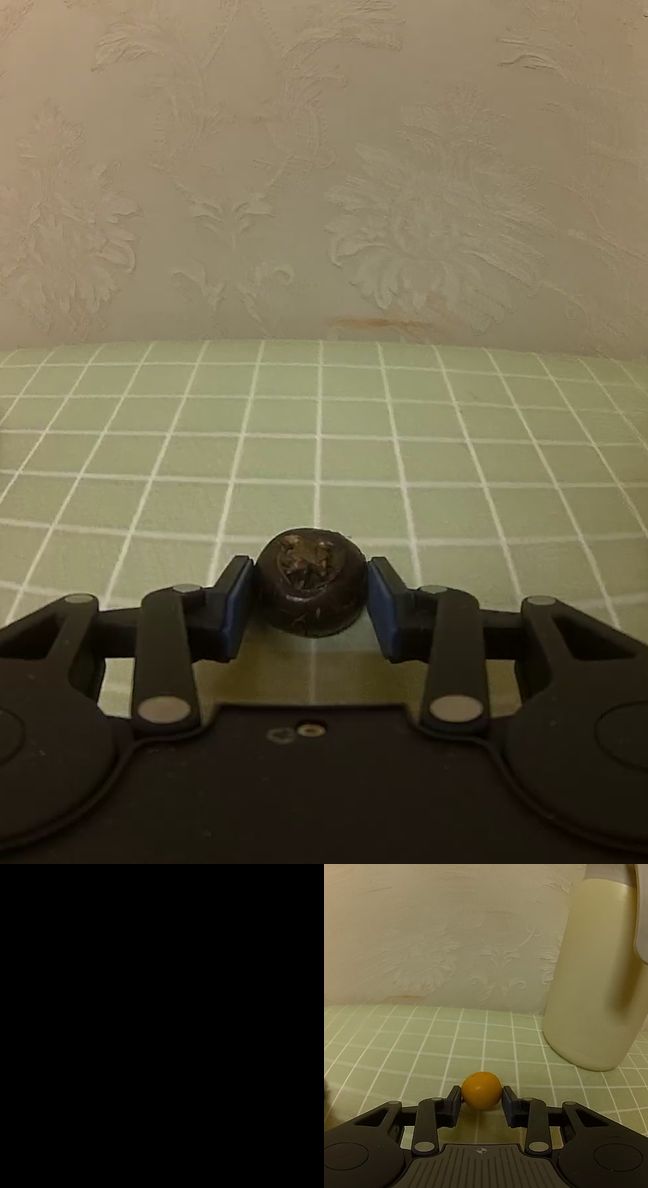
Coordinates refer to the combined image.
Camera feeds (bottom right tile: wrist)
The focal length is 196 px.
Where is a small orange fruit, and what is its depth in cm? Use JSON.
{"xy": [481, 1093], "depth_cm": 12.9}
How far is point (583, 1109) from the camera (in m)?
0.08
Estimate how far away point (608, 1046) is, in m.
0.17
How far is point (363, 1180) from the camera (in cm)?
3.6
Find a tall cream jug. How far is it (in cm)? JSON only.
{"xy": [602, 978], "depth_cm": 13.8}
